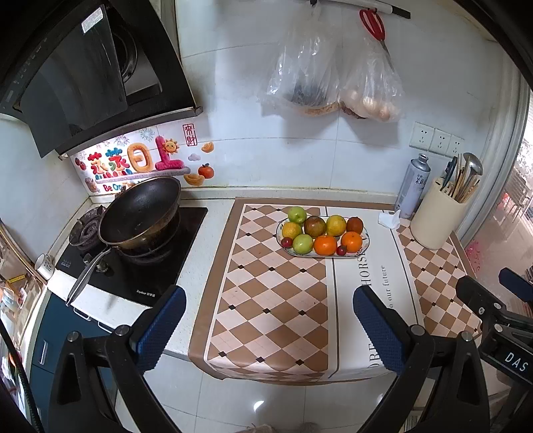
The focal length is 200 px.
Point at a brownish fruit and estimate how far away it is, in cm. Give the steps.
Position in the image: (314, 226)
Edge pixels: (303, 227), (326, 227)
Apparent size = 326 - 303 = 23 px
Actual size ≈ 6.5 cm
Distance from the camera = focal length * actual size / apparent size = 200 * 6.5 / 23 = 56.5 cm
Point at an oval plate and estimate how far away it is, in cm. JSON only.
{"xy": [365, 240], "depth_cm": 55.4}
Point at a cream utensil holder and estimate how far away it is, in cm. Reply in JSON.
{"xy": [436, 220], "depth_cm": 46.9}
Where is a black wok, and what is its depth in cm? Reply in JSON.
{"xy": [140, 213], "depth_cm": 61.7}
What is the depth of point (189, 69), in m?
0.430
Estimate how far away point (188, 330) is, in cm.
41.5
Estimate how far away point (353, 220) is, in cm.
56.0
